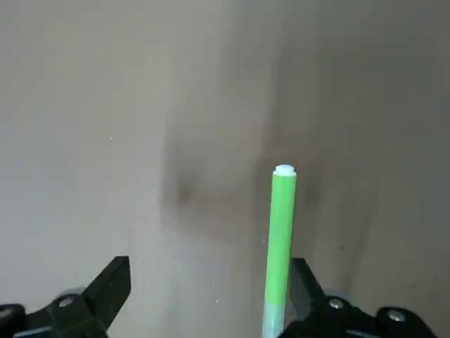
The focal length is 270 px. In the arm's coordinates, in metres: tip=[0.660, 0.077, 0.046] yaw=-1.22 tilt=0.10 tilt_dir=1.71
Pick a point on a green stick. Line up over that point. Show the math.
Green stick: at (283, 177)
Going straight down, the gripper lands at: (221, 236)
Error right in the picture: about 0.042 m
Error up in the picture: about 0.045 m
Picture right, in the arm's axes = (cos(yaw), sin(yaw)) = (cos(-1.22), sin(-1.22)) = (0.344, -0.939)
Picture up, in the arm's axes = (-sin(yaw), cos(yaw)) = (0.939, 0.344)
Move = error right * picture right + error up * picture up = 0.042 * (0.344, -0.939) + 0.045 * (0.939, 0.344) = (0.057, -0.024) m
Goal = tip + move = (0.660, 0.077) + (0.057, -0.024) = (0.717, 0.053) m
Distance to move = sqrt(0.057^2 + (-0.024)^2) = 0.062 m
Lined up to begin with (within 0.02 m)? 0.062 >= 0.02, so no
